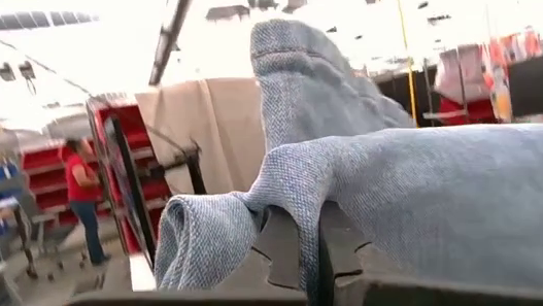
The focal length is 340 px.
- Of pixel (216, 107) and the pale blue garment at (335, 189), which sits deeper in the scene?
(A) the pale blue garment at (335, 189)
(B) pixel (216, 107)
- B
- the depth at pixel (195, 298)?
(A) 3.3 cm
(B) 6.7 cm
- A
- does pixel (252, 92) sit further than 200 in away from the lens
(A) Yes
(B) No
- B
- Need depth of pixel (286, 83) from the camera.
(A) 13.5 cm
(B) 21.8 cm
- A
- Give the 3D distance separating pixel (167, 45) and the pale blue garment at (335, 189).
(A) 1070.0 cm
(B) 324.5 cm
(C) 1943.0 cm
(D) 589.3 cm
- B
